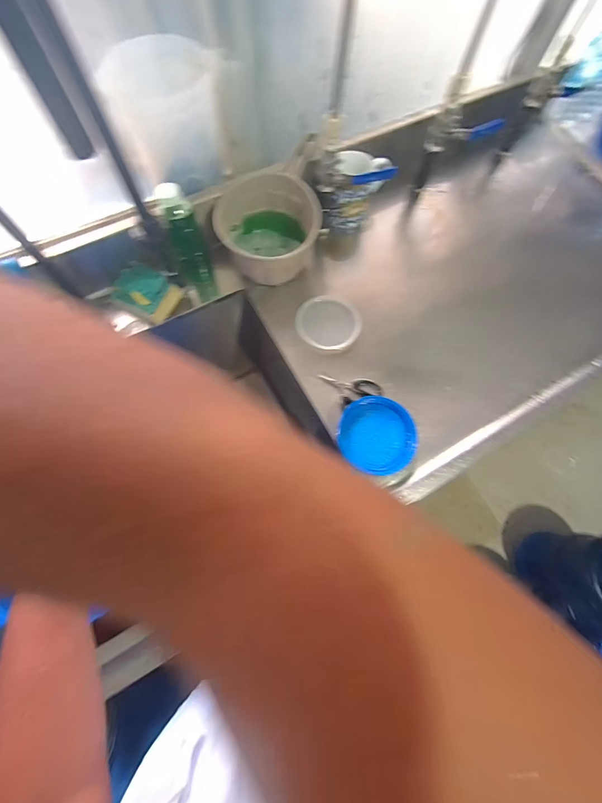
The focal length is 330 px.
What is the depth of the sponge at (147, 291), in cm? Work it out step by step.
Edges: (119, 277), (175, 310)
Actual size ≈ 11.4 cm
Size in pixels = √((175 - 119)² + (310 - 277)²) = 65 px
Depth = focal length · actual size / size in pixels = 330 · 11.4 / 65 = 57.9 cm
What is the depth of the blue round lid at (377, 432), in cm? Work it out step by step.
Edges: (336, 436), (418, 437)
Actual size ≈ 12.8 cm
Size in pixels = √((418 - 336)² + (437 - 436)²) = 82 px
Depth = focal length · actual size / size in pixels = 330 · 12.8 / 82 = 51.5 cm
